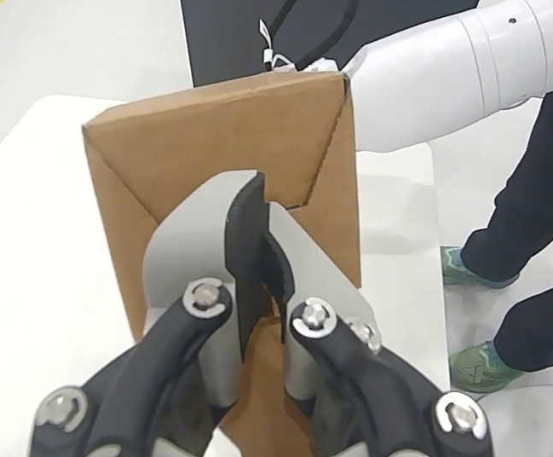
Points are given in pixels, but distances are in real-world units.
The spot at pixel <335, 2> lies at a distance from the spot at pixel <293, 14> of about 0.107 m.
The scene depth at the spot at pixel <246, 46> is 1.081 m.
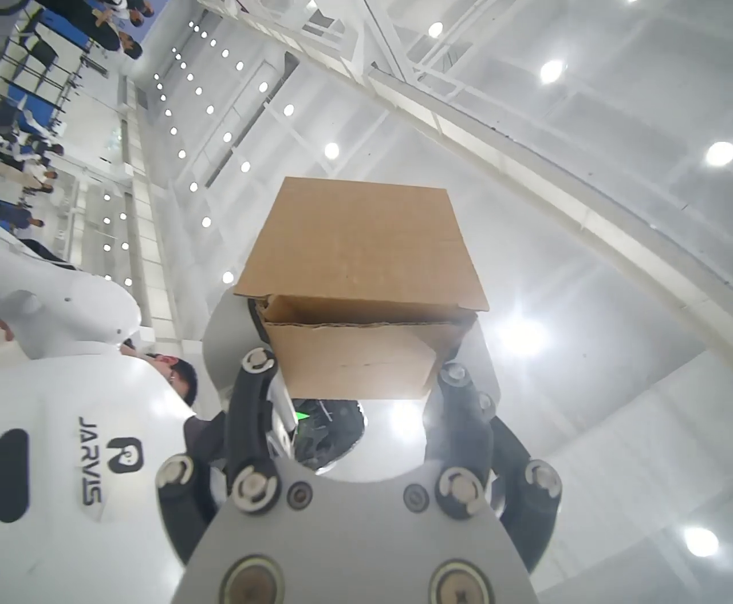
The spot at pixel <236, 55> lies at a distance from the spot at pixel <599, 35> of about 6.793 m.
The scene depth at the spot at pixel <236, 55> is 5.771 m.
